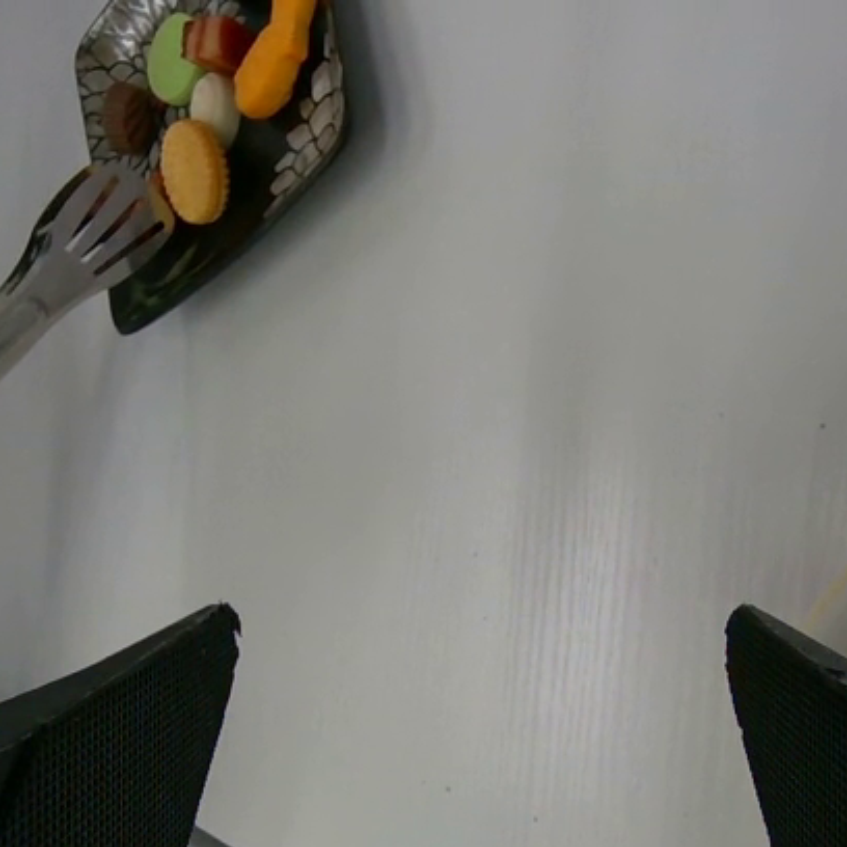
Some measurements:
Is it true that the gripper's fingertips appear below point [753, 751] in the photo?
no
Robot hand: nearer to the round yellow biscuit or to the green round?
the round yellow biscuit
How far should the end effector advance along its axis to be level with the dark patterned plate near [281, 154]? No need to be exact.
29 cm
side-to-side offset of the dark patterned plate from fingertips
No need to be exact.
left by 10 cm
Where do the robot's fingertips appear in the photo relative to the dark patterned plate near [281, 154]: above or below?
below
